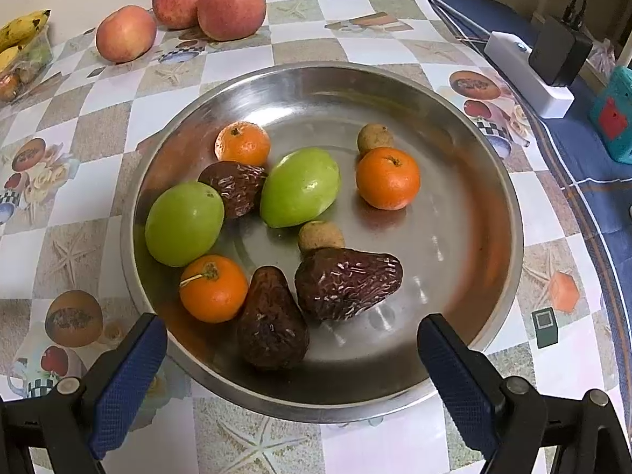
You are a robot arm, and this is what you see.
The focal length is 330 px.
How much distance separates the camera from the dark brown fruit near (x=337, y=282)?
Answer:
The dark brown fruit near (x=337, y=282) has a depth from the camera of 14.7 cm.
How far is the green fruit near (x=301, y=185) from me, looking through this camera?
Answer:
The distance between the lens and the green fruit near (x=301, y=185) is 17.3 cm.
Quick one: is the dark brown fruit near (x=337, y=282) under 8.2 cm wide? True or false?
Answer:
True
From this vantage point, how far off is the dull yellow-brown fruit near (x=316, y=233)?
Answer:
The camera is separated from the dull yellow-brown fruit near (x=316, y=233) by 17.2 cm.
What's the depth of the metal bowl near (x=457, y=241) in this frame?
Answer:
The camera is separated from the metal bowl near (x=457, y=241) by 18.2 cm.
